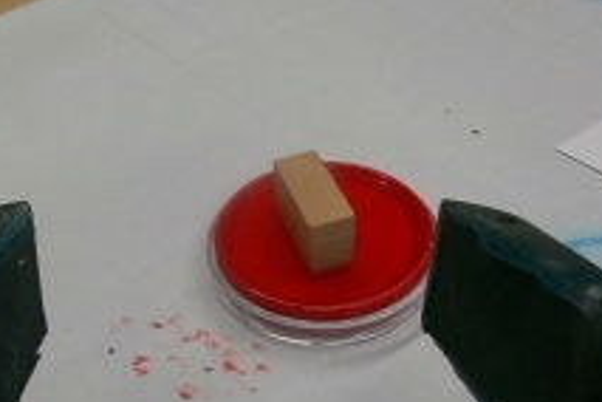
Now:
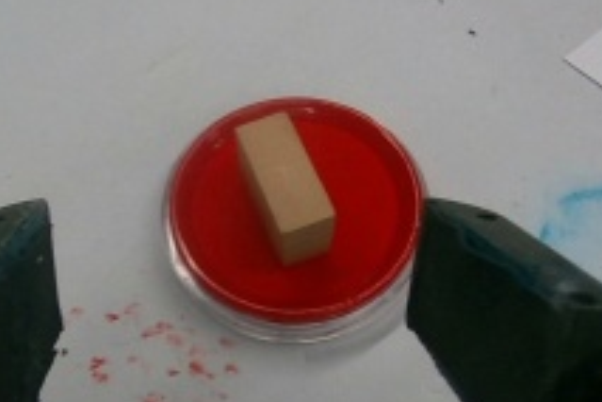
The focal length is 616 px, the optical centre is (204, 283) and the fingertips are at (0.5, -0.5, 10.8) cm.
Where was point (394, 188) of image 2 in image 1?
[409, 222]
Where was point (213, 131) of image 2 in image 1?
[256, 182]
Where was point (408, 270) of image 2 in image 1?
[425, 279]
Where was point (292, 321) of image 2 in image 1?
[318, 319]
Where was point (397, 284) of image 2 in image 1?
[415, 291]
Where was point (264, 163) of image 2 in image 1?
[295, 181]
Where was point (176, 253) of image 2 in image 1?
[218, 274]
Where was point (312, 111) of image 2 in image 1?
[339, 171]
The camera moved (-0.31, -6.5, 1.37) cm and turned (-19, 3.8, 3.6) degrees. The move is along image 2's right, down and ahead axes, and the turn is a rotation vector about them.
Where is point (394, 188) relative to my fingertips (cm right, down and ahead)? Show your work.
Same point in image 1: (409, 222)
Lens distortion: small
Corrected for the turn = (409, 222) rotated by (19, -3.8, -3.6) degrees = (370, -9)
Disparity in y = -9 - 188 = -197 px
Pixels from centre = -9 - 283 = -292 px
Depth = (focal length × move down - pixels from centre × move ahead) / disparity = (616 × (-6.5) - (-292) × 1.37) / (-197) = (-4004 - (-400.04)) / (-197) = -3603.96 / (-197) = 18.3 cm
Right of the camera = (x - centre x) × depth / focal length = (394 - 204) × 18.3 / 616 = 5.6 cm
Down from the camera = (y - centre y) × depth / focal length = (188 - 283) × 18.3 / 616 = -2.8 cm
From the fingertips = (right, down, depth) - fingertips = (5.6, -2.8, 18.3) - (0.5, -0.5, 10.8) = (5.1, -2.3, 7.5) cm
Would the fingertips close on that exact spot? no
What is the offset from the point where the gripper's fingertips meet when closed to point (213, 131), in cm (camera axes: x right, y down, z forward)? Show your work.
Same point in image 1: (256, 182)
Lens distortion: small
Corrected for the turn = (256, 182) rotated by (19, -3.8, -3.6) degrees = (204, -50)
Disparity in y = -50 - 131 = -181 px
Pixels from centre = -50 - 283 = -333 px
Depth = (focal length × move down - pixels from centre × move ahead) / disparity = (616 × (-6.5) - (-333) × 1.37) / (-181) = (-4004 - (-456.21)) / (-181) = -3547.79 / (-181) = 19.6 cm
Right of the camera = (x - centre x) × depth / focal length = (213 - 204) × 19.6 / 616 = 0.3 cm
Down from the camera = (y - centre y) × depth / focal length = (131 - 283) × 19.6 / 616 = -4.8 cm
From the fingertips = (right, down, depth) - fingertips = (0.3, -4.8, 19.6) - (0.5, -0.5, 10.8) = (-0.2, -4.3, 8.8) cm
Would the fingertips close on that exact spot? no
